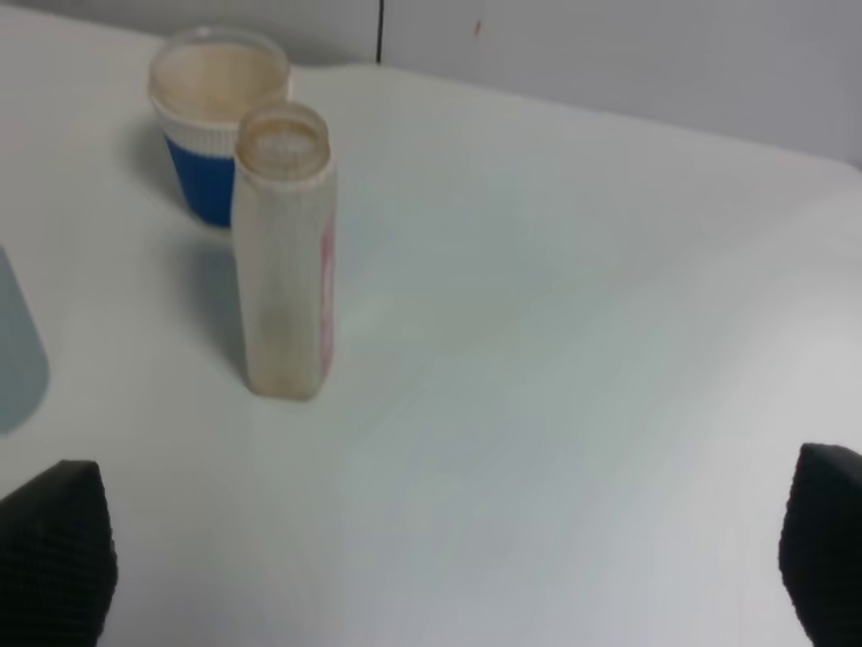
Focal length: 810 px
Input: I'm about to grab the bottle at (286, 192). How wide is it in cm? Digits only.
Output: 4.4
